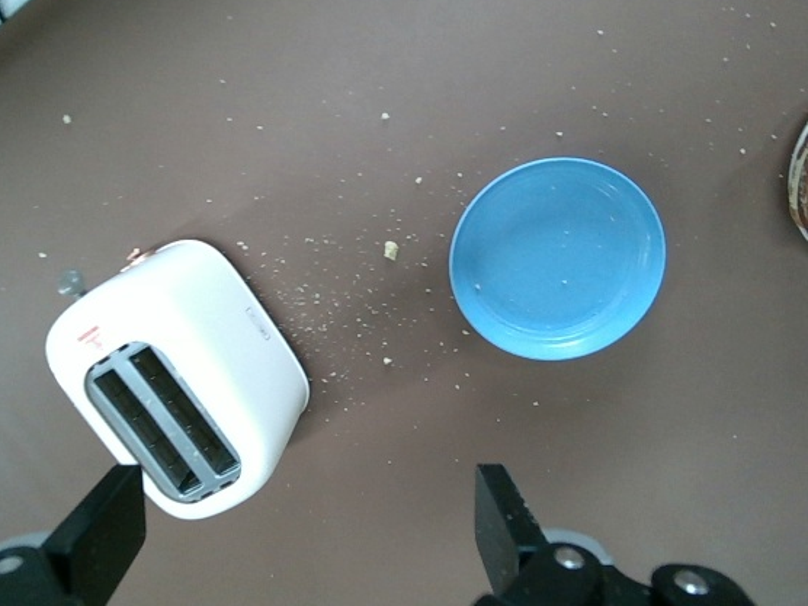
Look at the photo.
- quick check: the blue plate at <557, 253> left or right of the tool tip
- right
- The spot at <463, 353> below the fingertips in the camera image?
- no
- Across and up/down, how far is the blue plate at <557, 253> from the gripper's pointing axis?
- right 212 millimeters, up 38 millimeters
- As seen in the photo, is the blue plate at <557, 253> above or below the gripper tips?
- above
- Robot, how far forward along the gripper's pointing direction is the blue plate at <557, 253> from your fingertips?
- 386 millimeters
